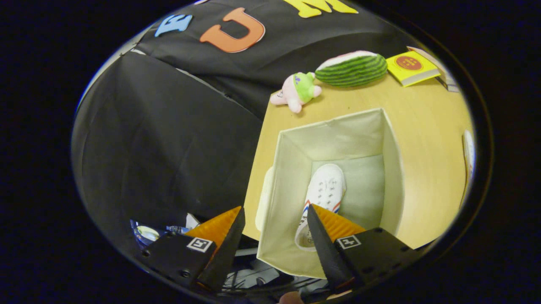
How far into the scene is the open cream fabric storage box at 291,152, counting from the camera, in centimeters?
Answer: 28.0 cm
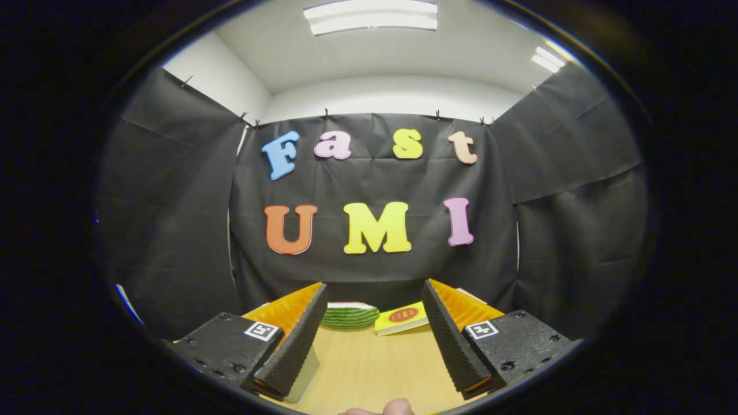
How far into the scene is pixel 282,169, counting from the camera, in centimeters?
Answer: 112.1 cm
